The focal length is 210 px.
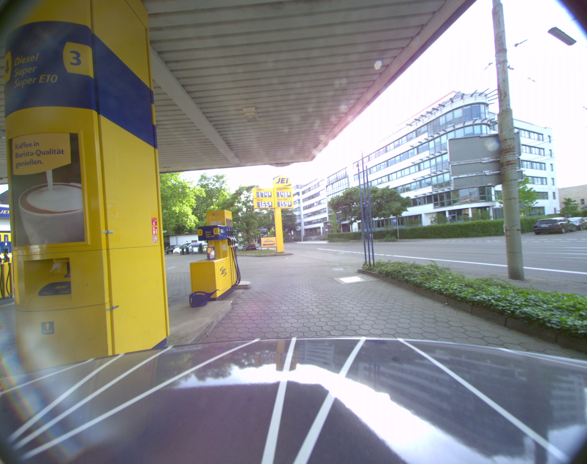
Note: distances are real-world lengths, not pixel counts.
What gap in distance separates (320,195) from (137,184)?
69525 millimetres

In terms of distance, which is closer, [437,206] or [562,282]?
[562,282]

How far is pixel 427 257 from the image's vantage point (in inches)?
499

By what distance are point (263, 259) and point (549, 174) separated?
65.6 metres

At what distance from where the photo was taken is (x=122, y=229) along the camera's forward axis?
221cm

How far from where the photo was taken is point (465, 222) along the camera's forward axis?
28667 mm

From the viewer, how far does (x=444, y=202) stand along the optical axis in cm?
3911

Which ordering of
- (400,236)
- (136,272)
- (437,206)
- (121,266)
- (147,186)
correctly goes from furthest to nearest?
(437,206), (400,236), (147,186), (136,272), (121,266)

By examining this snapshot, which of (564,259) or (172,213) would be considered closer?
(564,259)

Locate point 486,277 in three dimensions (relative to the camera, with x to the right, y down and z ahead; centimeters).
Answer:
(659, 150, 708)

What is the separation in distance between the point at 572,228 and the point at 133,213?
120 feet

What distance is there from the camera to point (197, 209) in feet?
213

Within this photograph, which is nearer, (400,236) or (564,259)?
(564,259)

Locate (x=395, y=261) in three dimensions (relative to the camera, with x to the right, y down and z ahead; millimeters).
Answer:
(6099, 1637, 12444)

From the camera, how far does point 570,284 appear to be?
604 cm

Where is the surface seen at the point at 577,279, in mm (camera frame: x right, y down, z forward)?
(8710, 1397, 6342)

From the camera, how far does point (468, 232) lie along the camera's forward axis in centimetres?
2442

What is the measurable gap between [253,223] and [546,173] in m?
62.9

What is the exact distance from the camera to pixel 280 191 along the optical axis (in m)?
21.0

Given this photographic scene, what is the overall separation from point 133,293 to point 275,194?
19.1m

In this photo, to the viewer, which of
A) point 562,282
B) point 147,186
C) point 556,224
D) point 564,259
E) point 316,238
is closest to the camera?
point 147,186

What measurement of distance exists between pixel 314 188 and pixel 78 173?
74.2 meters

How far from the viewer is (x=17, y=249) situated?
1753 mm
